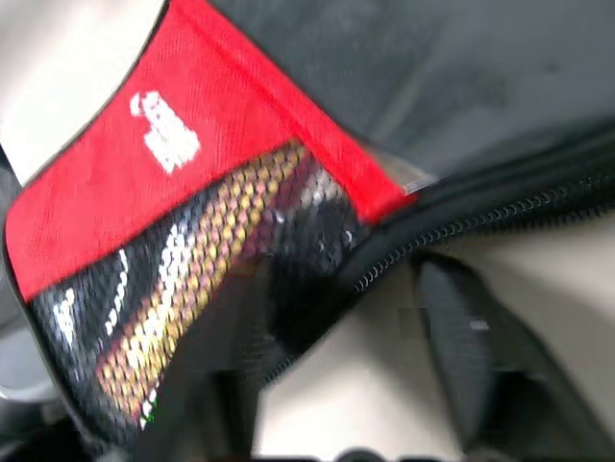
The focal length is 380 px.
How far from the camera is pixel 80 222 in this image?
0.14 m

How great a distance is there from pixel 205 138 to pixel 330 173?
4.5 centimetres

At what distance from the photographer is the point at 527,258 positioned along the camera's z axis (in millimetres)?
99

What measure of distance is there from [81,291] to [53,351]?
0.02m

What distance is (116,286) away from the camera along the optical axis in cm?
12.4

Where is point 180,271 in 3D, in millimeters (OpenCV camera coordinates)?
(-37, 13, 116)

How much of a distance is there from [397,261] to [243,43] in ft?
0.28

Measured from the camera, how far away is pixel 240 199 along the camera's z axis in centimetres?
11.0

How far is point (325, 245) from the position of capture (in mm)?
99

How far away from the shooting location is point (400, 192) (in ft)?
0.30

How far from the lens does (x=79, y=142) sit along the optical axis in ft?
0.48

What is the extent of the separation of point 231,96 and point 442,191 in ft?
0.23

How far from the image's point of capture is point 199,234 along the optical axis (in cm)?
11.5

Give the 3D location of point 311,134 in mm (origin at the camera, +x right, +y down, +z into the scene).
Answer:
(3, -27, 105)

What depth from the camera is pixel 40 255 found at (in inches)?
5.48

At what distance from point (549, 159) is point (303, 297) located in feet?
0.22

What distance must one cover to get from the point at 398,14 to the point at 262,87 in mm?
47

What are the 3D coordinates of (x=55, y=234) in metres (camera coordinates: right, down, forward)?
(-0.092, 0.001, 0.139)
